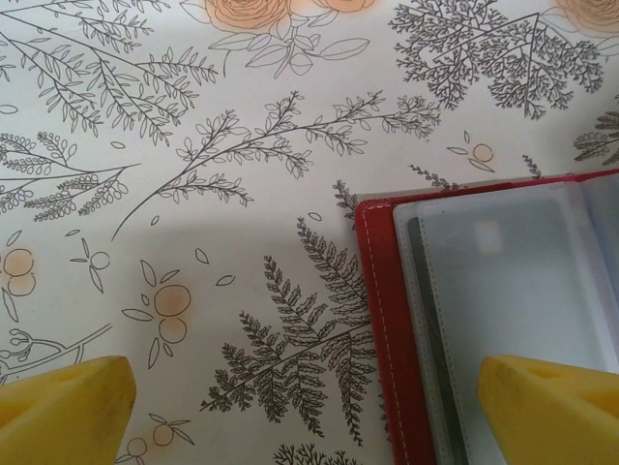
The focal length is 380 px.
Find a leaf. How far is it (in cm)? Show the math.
Location: (344, 48)
Endpoints: (320, 54), (367, 45)
Apparent span = √((367 − 320)² + (54 − 45)²) = 48 px
Physical span ≈ 2.0 cm
Depth = focal length × physical span / apparent span = 380 × 2.0 / 48 = 15.8 cm
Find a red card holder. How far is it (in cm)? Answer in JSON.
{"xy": [392, 325], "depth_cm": 12.3}
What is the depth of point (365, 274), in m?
0.129
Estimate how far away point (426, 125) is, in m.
0.144
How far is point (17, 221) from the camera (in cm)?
13.7
